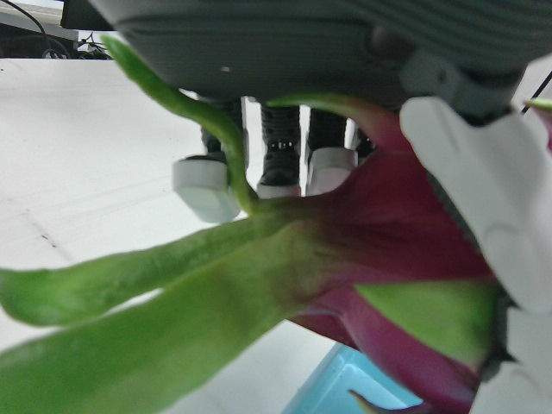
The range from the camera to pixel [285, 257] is 11.2 cm.
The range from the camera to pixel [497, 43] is 6.3 cm.
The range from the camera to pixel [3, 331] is 27.7 cm.
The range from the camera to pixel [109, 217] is 41.1 cm.
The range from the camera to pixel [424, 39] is 6.6 cm.
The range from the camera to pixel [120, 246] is 38.2 cm.
